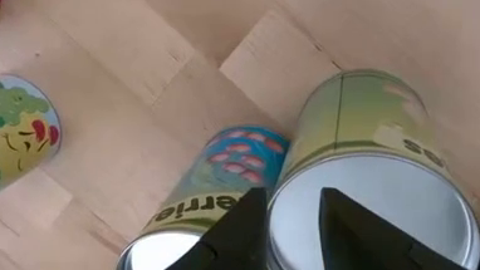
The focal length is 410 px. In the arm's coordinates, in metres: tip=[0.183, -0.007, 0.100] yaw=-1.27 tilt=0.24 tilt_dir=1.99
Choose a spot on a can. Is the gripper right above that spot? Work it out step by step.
Can: at (363, 151)
Going straight down, the gripper lands at: (310, 173)
Offset right in the picture ≈ 0.015 m
Offset up in the picture ≈ 0.009 m
Picture right, in the arm's axes = (cos(yaw), sin(yaw)) = (cos(-1.27), sin(-1.27)) = (0.296, -0.955)
Picture up, in the arm's axes = (-sin(yaw), cos(yaw)) = (0.955, 0.296)
Move = offset right × picture right + offset up × picture up = 0.015 × (0.296, -0.955) + 0.009 × (0.955, 0.296) = (0.013, -0.012) m
Goal = tip + move = (0.183, -0.007) + (0.013, -0.012) = (0.196, -0.019) m
Length of the move = √(0.013² + (-0.012)²) = 0.018 m
Lined up (within 0.02 m)? 0.018 < 0.02, so yes
